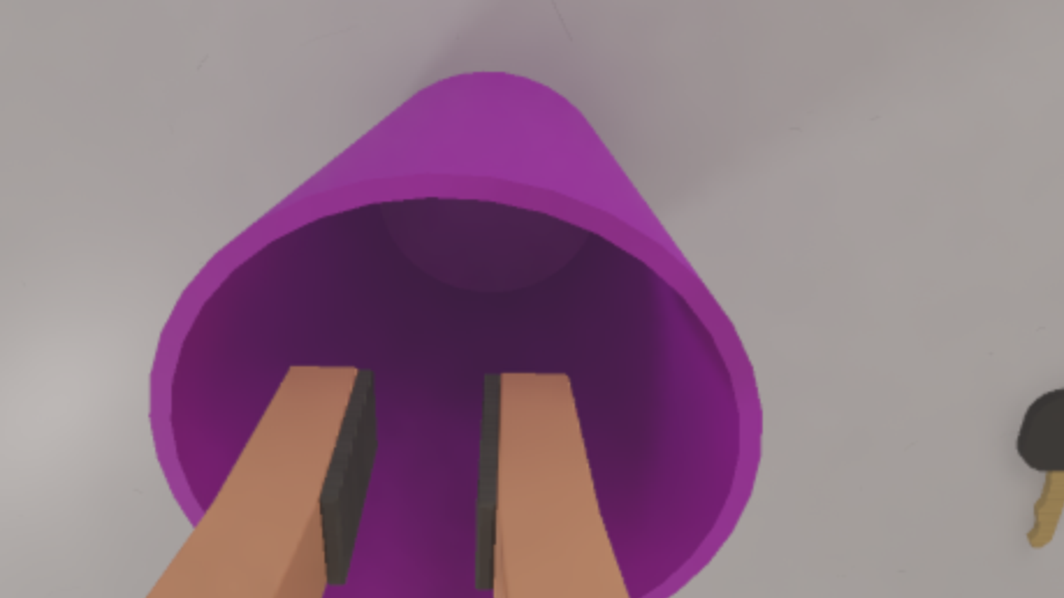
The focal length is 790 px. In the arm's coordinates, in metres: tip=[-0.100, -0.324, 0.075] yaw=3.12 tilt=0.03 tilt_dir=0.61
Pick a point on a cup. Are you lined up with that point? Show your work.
Cup: at (455, 325)
Spot straight below the gripper: (470, 195)
Offset right in the picture ≈ -0.002 m
Offset up in the picture ≈ -0.028 m
Picture right, in the arm's axes = (cos(yaw), sin(yaw)) = (cos(3.12), sin(3.12)) = (-1.000, 0.022)
Picture up, in the arm's axes = (-sin(yaw), cos(yaw)) = (-0.022, -1.000)
Move = offset right · picture right + offset up · picture up = -0.002 · (-1.000, 0.022) + (-0.028) · (-0.022, -1.000) = (0.003, 0.028) m
Goal = tip + move = (-0.100, -0.324) + (0.003, 0.028) = (-0.097, -0.296) m
Length of the move = √(0.003² + 0.028²) = 0.028 m
Lined up (within 0.02 m)? 0.028 ≥ 0.02, so no
